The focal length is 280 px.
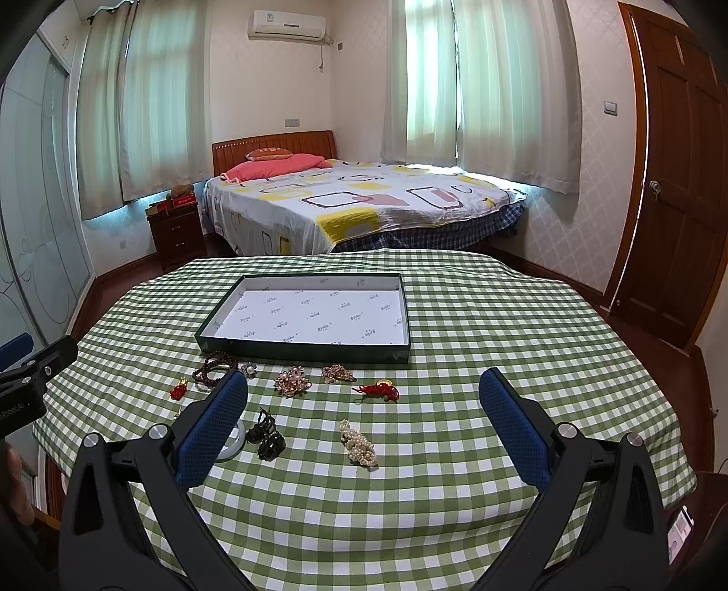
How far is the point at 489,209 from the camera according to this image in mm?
1315

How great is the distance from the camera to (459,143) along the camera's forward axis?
174.4cm

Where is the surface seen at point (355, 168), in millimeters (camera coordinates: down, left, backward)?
(-1015, 71, -2119)

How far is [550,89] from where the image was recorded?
1023 mm

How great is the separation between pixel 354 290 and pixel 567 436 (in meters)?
0.51

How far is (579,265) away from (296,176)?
6.668ft

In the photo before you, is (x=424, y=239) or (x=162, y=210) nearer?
(x=424, y=239)

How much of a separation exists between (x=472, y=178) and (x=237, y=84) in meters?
2.36

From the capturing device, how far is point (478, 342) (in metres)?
0.41

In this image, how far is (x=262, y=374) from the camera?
365 millimetres

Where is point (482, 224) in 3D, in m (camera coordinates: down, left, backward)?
(-0.350, -0.599, -1.310)

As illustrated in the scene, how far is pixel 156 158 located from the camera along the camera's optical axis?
68.64 inches

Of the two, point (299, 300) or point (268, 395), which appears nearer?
point (268, 395)

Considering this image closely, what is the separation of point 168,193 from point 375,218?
2.08m

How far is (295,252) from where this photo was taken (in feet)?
3.05

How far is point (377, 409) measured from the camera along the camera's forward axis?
0.32 metres

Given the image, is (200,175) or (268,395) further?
(200,175)
